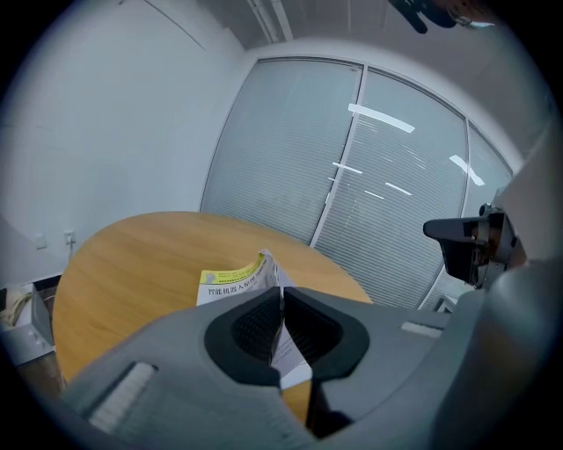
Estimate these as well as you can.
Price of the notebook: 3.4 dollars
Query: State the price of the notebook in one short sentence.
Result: The notebook costs 3.4 dollars.
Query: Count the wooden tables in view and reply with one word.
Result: One
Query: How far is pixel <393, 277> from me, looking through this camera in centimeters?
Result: 77.9
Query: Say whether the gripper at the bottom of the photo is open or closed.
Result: Closed or nearly closed
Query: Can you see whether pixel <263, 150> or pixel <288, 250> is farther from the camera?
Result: pixel <263, 150>
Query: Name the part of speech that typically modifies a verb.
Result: An adverb
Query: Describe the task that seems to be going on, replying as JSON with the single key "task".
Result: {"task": "gripping or handling a book on a table"}
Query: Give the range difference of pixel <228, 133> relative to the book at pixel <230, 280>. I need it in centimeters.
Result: 76.8
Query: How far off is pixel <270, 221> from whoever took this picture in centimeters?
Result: 100.9
